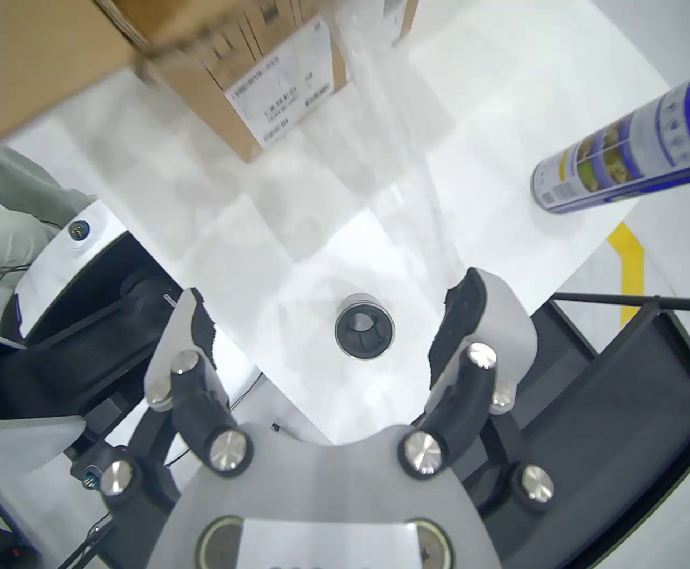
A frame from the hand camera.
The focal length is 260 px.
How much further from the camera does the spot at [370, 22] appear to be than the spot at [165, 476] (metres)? 0.137
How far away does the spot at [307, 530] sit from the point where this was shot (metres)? 0.044
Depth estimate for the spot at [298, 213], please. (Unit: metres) 0.291
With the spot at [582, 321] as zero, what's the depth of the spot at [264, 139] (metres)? -0.575
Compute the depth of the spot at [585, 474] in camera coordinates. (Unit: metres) 0.431
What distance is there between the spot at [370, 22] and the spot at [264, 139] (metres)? 0.143
